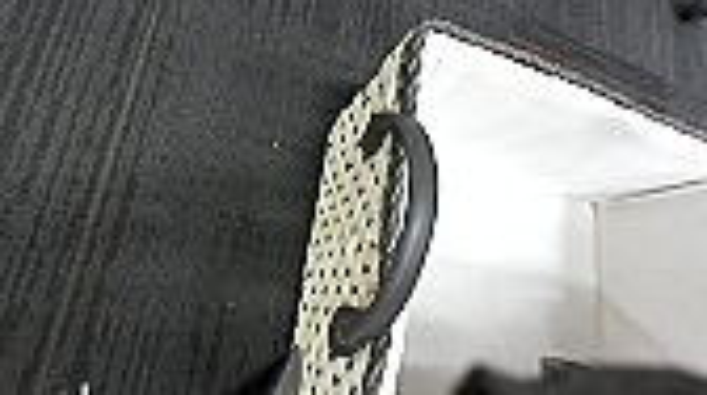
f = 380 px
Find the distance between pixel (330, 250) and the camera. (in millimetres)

Roughly 310 millimetres from the viewpoint.

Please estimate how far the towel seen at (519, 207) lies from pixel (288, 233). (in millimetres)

I can't find the towel in this picture.

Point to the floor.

(136, 199)

